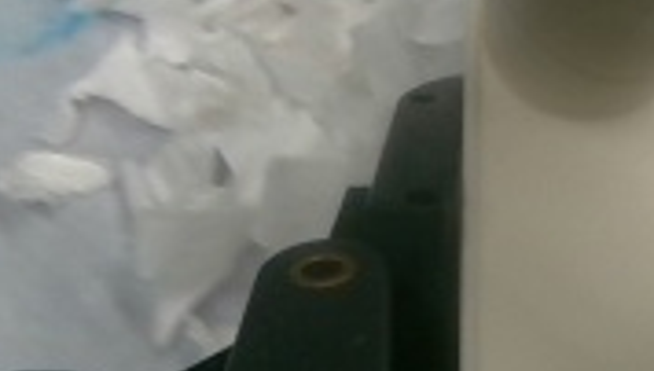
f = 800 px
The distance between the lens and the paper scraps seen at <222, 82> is 0.188 metres.
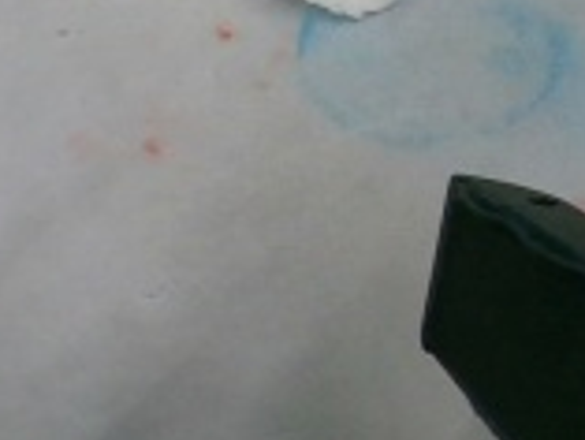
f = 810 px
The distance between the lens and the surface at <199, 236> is 0.138 metres.
